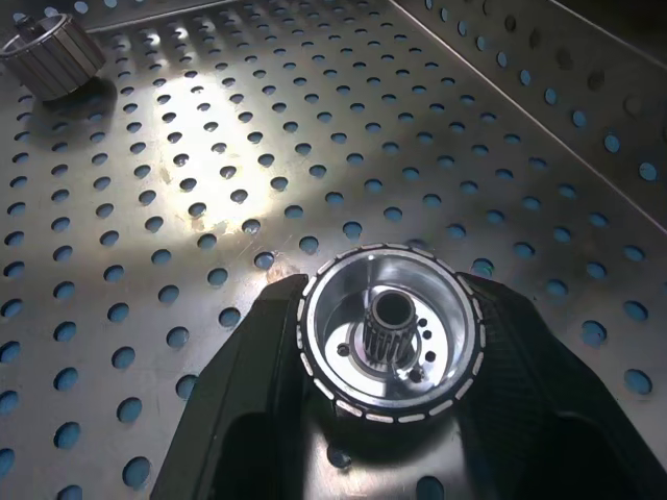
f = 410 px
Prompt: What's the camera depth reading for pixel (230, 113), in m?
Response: 0.168m.

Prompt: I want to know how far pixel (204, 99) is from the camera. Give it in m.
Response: 0.174m.

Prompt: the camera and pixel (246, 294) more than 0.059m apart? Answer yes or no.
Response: Yes.

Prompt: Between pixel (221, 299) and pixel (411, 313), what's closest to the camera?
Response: Pixel (411, 313).

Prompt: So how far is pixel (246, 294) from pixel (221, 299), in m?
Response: 0.007m.

